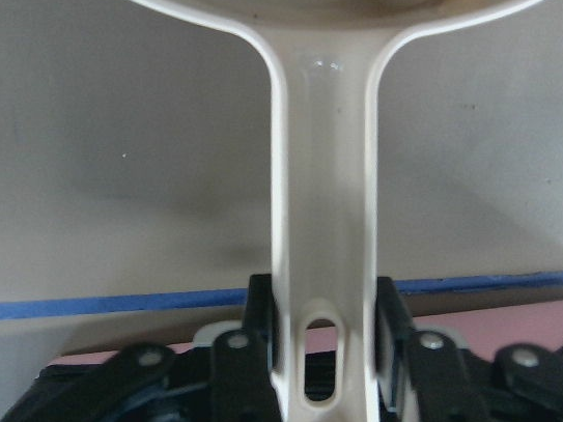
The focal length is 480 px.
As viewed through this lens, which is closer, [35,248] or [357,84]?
[357,84]

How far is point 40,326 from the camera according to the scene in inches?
9.34

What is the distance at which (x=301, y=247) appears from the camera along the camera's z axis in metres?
0.145

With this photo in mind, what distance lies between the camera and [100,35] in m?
0.198

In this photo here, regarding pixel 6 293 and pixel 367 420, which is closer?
pixel 367 420

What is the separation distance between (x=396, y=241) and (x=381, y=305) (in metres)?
0.107

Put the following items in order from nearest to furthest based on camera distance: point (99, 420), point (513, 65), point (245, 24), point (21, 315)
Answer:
point (99, 420)
point (245, 24)
point (513, 65)
point (21, 315)

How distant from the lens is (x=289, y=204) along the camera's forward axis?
144 millimetres

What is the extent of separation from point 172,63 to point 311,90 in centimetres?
8.6

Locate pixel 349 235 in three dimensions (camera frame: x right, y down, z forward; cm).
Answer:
(2.1, 0.7, 14.4)

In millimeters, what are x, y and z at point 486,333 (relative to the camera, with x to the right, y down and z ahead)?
(99, 59, 233)

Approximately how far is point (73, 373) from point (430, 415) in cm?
19.0

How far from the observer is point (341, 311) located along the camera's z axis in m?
0.146

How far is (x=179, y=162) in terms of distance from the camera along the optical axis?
21.8cm

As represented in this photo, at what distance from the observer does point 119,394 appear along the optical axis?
93 mm

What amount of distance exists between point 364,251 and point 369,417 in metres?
0.049

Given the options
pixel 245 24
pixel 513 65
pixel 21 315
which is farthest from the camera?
pixel 21 315

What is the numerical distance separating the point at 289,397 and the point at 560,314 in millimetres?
163

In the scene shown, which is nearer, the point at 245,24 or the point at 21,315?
the point at 245,24

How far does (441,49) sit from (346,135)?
9.7cm

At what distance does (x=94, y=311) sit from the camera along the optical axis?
237mm

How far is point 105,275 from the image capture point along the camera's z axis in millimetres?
232

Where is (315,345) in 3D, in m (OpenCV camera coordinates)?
(0.012, 0.046, 0.165)
